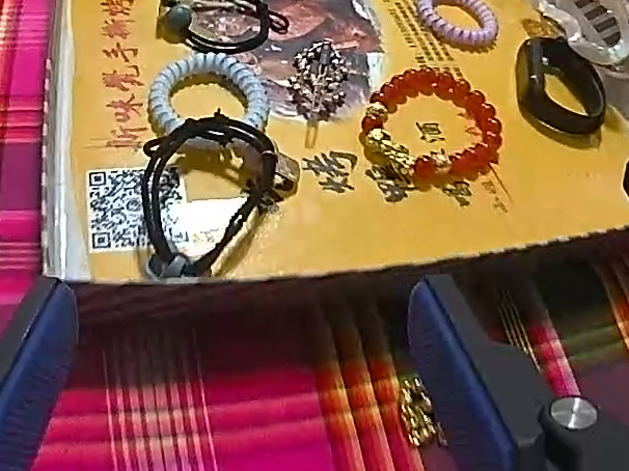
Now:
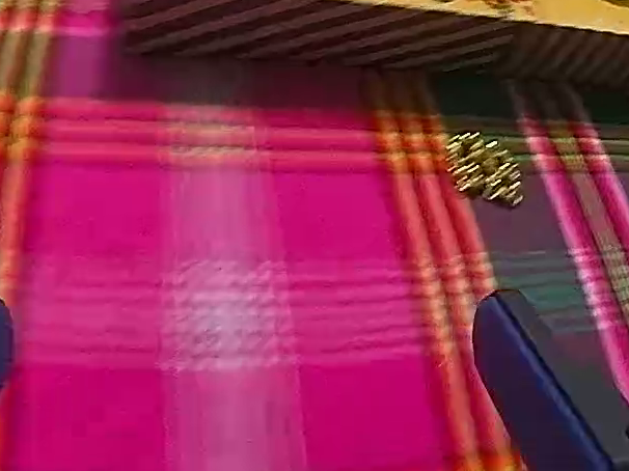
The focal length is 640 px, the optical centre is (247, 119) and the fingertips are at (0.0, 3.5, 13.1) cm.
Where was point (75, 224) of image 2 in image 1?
out of view
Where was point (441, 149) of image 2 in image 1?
[392, 397]
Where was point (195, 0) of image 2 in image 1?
[131, 292]
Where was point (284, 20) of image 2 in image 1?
[225, 296]
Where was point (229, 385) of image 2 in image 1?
out of view
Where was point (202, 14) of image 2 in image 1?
[139, 300]
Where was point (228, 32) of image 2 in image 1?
[165, 308]
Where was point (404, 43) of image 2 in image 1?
[350, 294]
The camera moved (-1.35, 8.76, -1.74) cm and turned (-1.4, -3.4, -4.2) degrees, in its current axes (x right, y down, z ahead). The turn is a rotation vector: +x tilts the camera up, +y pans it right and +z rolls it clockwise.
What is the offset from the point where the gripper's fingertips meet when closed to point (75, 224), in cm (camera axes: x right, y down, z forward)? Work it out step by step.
Same point in image 1: out of view, so can't triangulate
Estimated depth ≈ 18.1 cm
Right of the camera ≈ -5.0 cm
Down from the camera ≈ 3.1 cm
Offset = (right, down, depth) − fingertips = (-5.0, 3.1, 18.1) − (0.0, 3.5, 13.1) = (-5.0, -0.4, 5.0) cm
Between the fingers? no
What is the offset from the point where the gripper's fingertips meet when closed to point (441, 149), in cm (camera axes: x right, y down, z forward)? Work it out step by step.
Same point in image 1: (392, 397)
Lens distortion: too large to triangulate
Estimated depth ≈ 22.5 cm
Right of the camera ≈ 7.1 cm
Down from the camera ≈ 1.1 cm
Offset = (right, down, depth) − fingertips = (7.1, 1.1, 22.5) − (0.0, 3.5, 13.1) = (7.1, -2.4, 9.4) cm
Between the fingers? no
